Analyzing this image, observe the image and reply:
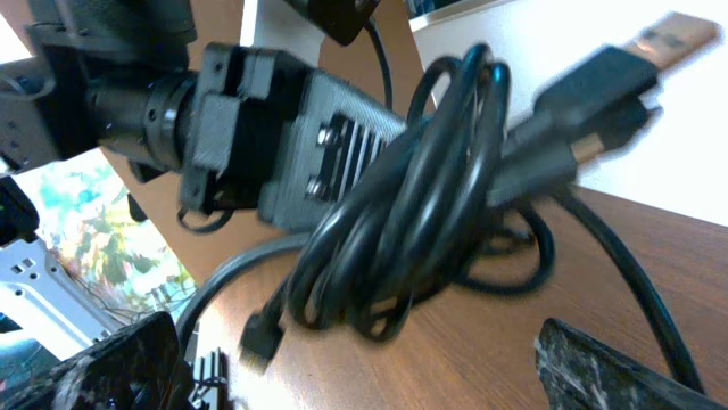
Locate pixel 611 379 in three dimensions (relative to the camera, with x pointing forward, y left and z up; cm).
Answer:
(6.9, -4.7, -3.3)

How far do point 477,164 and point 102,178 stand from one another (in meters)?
2.664

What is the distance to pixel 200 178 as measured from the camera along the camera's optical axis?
0.430 ft

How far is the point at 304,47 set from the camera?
0.558ft

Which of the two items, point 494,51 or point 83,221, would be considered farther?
point 83,221

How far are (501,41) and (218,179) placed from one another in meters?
0.755

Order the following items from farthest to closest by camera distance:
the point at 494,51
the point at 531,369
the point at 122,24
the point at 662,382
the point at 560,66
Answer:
1. the point at 494,51
2. the point at 560,66
3. the point at 531,369
4. the point at 122,24
5. the point at 662,382

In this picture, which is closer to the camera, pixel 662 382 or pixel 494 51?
pixel 662 382

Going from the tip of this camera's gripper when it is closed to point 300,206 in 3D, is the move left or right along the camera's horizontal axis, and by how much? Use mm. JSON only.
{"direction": "left", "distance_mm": 23}

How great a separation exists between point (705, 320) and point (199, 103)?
1.803 feet

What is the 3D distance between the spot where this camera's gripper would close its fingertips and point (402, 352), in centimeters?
47.6

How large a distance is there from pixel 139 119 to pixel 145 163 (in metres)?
0.024

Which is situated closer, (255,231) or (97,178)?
(255,231)

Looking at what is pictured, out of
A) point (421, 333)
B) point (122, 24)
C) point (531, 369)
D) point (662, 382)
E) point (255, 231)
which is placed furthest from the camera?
point (255, 231)

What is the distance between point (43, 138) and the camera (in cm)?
18.6

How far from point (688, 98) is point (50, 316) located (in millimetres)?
793

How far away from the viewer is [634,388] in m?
0.064

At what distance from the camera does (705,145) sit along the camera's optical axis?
1.587ft

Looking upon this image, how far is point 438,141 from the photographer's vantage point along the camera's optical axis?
9.7cm

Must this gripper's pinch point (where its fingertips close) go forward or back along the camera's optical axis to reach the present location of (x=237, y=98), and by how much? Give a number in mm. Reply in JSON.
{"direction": "forward", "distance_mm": 33}

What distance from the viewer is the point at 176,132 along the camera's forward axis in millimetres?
164

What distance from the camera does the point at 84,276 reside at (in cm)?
232.5

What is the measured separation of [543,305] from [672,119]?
0.314 meters

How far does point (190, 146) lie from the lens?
13.1cm

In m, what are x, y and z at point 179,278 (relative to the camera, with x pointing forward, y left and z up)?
(2.540, 1.257, -0.518)

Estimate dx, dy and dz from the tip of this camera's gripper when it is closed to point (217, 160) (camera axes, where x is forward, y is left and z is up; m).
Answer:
(0.035, 0.050, 0.050)

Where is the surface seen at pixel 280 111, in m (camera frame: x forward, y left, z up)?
(0.136, 0.030, 0.034)
